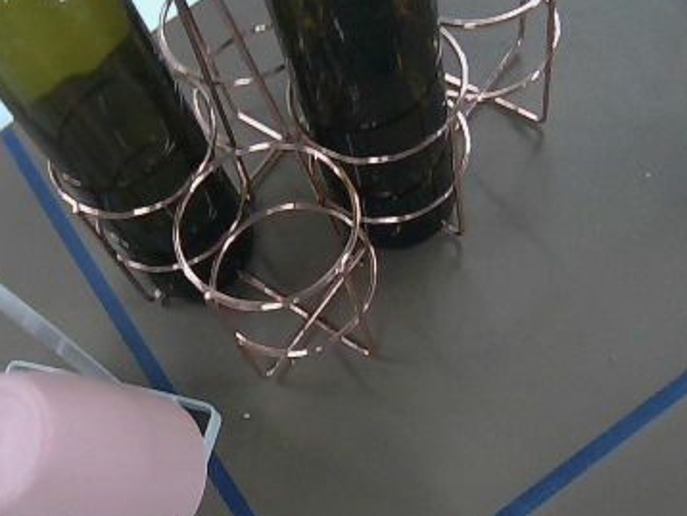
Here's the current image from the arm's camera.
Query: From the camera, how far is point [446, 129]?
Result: 0.46m, roughly.
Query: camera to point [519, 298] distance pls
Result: Maybe 0.50m.
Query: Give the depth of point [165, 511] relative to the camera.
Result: Estimated at 0.39m.
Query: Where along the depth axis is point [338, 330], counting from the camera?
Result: Its depth is about 0.50m.
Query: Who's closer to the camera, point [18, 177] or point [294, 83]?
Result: The closer one is point [294, 83].
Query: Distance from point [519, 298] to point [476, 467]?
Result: Estimated: 0.10m.
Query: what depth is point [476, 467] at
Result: Looks like 0.46m.
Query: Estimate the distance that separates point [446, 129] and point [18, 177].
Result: They're about 0.30m apart.
